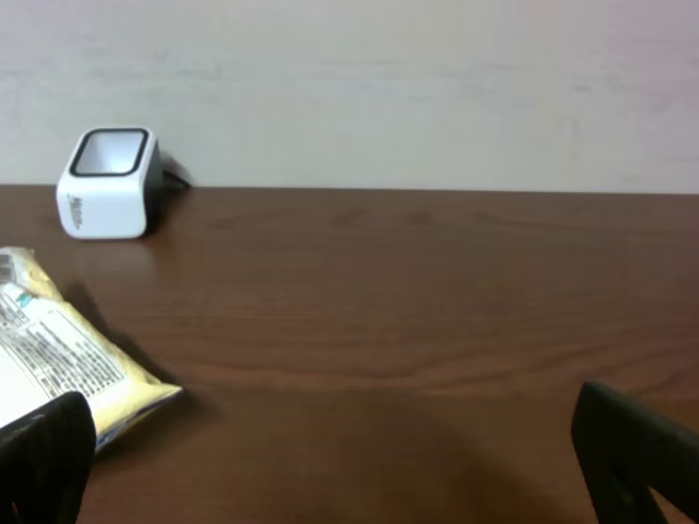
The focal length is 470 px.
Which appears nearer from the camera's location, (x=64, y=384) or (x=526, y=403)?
(x=64, y=384)

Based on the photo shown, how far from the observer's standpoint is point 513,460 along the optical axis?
0.283 m

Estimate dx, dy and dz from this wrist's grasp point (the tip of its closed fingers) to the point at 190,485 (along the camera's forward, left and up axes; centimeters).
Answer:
(16.3, 8.3, -9.0)

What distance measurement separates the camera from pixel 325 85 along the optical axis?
0.549 metres

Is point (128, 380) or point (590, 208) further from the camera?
point (590, 208)

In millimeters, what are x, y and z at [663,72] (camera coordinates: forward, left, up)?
(550, -355, 216)

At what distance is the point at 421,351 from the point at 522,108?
35.7 centimetres

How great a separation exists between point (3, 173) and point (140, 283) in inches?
13.62

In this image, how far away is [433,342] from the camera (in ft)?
1.206

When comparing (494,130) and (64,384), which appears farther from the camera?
(494,130)

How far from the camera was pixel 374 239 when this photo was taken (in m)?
0.505

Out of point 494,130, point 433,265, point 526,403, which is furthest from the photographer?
point 494,130

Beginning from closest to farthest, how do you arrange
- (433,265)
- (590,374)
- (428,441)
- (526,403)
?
(428,441) → (526,403) → (590,374) → (433,265)

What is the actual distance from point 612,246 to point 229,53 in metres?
0.467

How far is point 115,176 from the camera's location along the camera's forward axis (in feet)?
1.516

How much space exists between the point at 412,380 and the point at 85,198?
1.181 feet

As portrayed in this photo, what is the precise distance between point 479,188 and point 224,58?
0.350 meters

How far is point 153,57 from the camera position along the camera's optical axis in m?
0.527

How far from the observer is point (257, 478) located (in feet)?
0.868

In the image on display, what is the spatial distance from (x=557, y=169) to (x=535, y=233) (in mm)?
133

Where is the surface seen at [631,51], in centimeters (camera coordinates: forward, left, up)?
(53.8, -31.3, 23.4)

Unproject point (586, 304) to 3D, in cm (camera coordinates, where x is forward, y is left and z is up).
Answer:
(41.8, -20.4, -3.7)

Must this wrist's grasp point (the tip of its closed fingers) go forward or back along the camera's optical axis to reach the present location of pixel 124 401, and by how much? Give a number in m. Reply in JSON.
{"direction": "forward", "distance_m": 0.147}

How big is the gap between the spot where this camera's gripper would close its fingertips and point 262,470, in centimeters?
19.8

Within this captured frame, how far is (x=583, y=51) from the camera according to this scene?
1.762 feet

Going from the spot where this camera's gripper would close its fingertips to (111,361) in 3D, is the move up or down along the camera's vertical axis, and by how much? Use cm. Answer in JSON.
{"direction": "down", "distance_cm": 2.2}

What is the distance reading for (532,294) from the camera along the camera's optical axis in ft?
1.405
